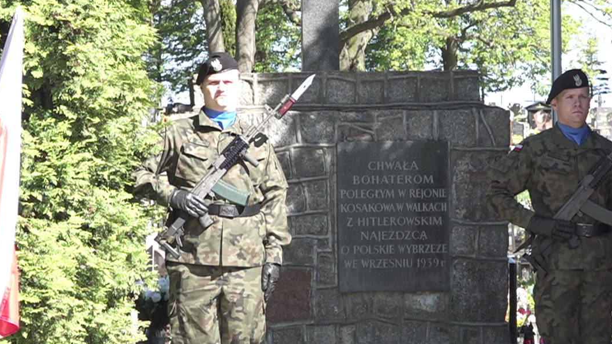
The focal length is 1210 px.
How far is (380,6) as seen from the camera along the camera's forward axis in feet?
82.2

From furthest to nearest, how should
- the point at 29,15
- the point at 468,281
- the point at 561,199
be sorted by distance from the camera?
the point at 468,281
the point at 561,199
the point at 29,15

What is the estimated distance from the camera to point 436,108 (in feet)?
25.9

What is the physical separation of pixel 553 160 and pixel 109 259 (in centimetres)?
251

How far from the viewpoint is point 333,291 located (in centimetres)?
783

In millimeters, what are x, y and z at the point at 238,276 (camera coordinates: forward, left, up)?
(6312, 350, -546)

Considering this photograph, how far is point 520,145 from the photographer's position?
6.84m

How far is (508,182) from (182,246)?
190 cm

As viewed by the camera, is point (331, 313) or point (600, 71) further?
point (600, 71)

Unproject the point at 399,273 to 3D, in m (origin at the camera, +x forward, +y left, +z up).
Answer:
(7.84, -0.61, -0.66)

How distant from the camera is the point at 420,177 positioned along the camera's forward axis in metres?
7.84

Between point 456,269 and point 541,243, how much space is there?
129cm

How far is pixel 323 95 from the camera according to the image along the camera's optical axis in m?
7.91

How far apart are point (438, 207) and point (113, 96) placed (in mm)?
2702

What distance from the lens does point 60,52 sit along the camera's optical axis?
571cm

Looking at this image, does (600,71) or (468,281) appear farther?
(600,71)

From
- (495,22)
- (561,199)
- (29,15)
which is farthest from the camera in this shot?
(495,22)

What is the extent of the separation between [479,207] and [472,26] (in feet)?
70.9

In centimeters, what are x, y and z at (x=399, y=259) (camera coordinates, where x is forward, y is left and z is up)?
(784, -61, -57)

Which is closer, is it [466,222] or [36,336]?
[36,336]

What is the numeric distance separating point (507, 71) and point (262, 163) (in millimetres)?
24018

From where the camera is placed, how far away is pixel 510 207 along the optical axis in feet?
22.2

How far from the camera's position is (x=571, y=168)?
21.9 feet
